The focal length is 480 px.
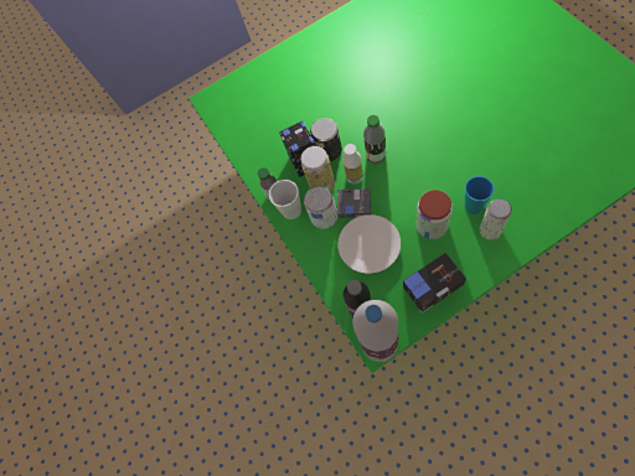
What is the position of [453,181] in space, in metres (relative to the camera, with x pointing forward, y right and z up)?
(1.269, 0.362, 0.150)

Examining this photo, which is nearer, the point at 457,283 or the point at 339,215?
the point at 457,283

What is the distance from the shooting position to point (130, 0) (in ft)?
6.395

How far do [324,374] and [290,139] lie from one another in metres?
0.925

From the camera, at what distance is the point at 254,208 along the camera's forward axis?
207.0 cm

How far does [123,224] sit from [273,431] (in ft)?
3.635

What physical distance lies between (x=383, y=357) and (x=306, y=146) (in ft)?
1.829

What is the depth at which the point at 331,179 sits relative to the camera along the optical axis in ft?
4.146

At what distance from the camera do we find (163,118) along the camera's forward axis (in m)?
2.336

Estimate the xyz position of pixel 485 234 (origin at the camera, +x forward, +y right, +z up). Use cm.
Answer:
(117.5, 41.5, 0.8)

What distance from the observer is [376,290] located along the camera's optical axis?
119.1cm

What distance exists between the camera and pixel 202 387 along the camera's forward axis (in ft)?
5.967

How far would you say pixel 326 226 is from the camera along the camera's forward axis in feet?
4.125

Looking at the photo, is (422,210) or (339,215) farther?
(339,215)

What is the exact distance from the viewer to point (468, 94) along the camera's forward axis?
1363 mm

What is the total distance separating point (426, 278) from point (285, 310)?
2.840 feet

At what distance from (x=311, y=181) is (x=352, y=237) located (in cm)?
17.9

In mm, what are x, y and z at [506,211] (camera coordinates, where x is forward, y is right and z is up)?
(1074, 428, 60)

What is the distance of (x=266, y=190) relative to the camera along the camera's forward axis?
4.135 ft

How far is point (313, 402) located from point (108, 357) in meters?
0.838
